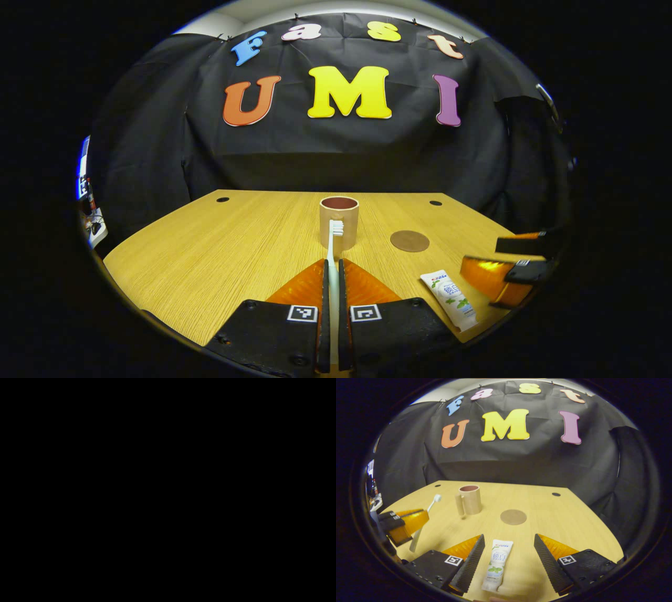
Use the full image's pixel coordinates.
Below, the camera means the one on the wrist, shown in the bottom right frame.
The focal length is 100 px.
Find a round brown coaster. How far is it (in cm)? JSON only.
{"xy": [513, 517], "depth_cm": 33.6}
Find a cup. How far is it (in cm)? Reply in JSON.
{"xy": [470, 499], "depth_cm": 31.7}
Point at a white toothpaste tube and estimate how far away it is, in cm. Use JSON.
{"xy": [497, 564], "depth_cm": 14.6}
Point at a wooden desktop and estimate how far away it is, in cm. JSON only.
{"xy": [571, 524], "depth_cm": 27.9}
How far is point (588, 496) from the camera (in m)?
0.585
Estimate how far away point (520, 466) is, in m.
0.662
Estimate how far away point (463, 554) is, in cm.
7.8
